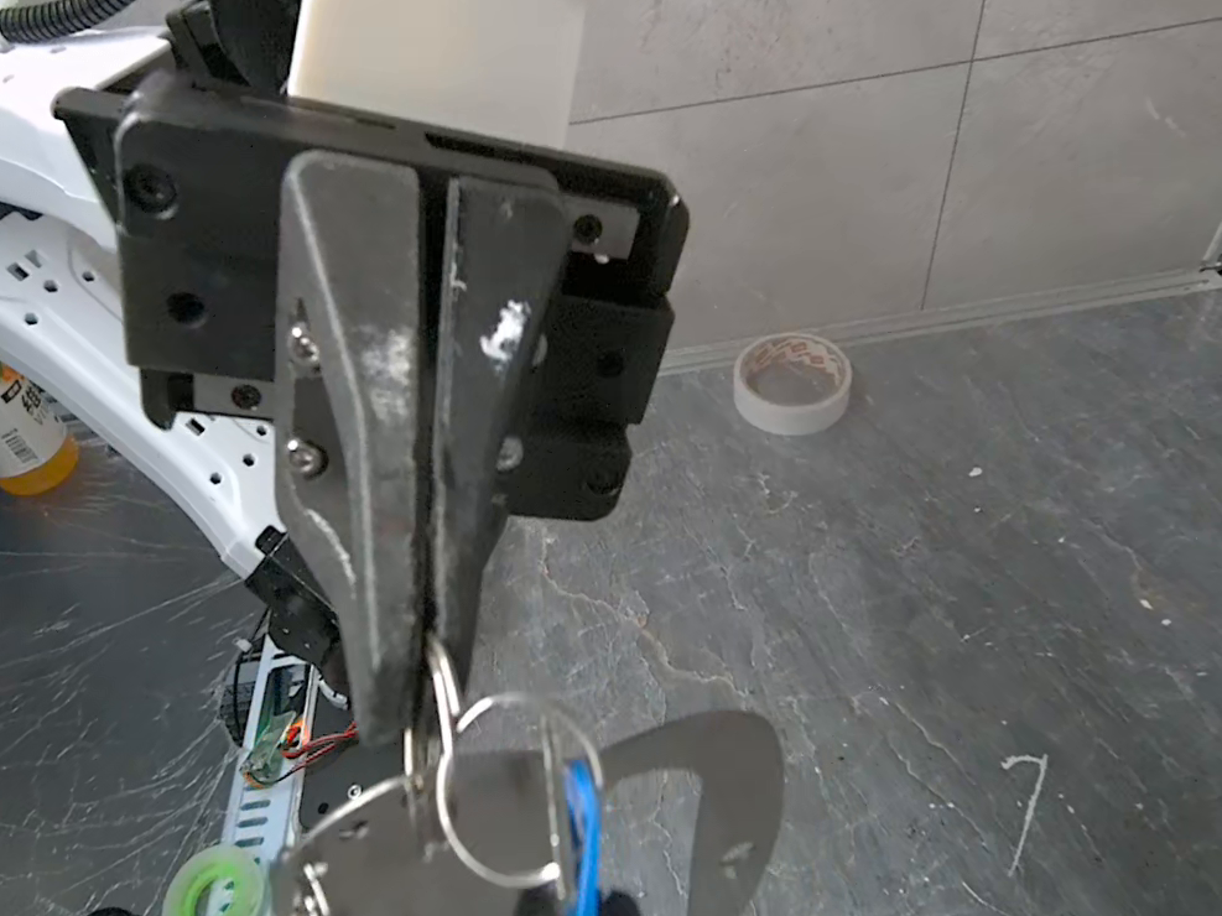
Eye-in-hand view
Please work out how wide the tape roll seen at (x=789, y=368) is. Roughly is fine.
about 92 millimeters
